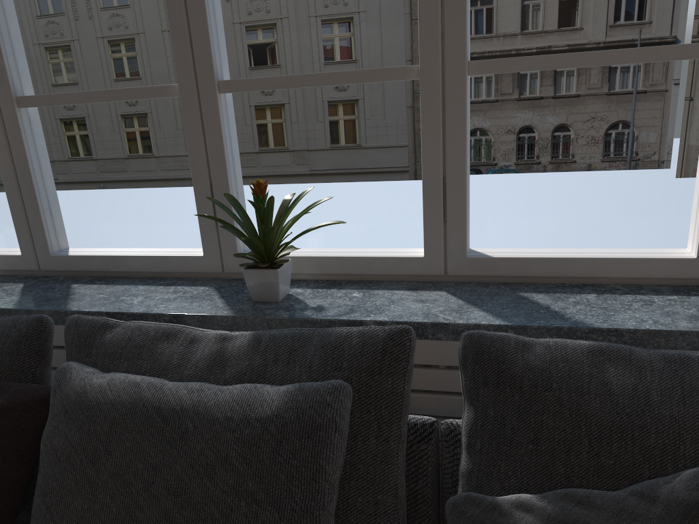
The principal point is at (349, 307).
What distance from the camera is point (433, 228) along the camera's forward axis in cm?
167

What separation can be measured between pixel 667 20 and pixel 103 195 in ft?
165

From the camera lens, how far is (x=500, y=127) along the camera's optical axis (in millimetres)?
52686

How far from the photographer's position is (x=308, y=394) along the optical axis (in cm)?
113

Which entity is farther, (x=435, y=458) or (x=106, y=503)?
(x=435, y=458)

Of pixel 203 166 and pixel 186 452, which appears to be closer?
pixel 186 452

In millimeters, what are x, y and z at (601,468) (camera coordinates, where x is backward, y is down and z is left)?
(-1026, 274, -428)

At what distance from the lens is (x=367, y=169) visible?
56428mm

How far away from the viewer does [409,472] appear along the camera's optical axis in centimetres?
128

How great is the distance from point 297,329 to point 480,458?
45cm

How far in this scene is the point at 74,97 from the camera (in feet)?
5.97

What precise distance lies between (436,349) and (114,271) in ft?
3.79

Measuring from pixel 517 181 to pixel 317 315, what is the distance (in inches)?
2073

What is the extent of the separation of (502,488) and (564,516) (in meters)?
0.14

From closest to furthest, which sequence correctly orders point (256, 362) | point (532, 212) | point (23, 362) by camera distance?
1. point (256, 362)
2. point (23, 362)
3. point (532, 212)

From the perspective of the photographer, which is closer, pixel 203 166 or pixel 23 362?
pixel 23 362

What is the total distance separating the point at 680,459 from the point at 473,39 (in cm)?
5645

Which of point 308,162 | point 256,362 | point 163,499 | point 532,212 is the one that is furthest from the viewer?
point 308,162

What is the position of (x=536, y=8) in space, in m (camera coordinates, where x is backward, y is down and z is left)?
(-48.86, -24.20, -15.17)

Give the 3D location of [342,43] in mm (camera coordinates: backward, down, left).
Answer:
(-53818, -23553, 639)

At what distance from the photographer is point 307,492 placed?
1074mm

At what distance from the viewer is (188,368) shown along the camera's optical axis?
128 cm

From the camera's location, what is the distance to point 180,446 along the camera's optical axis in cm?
113
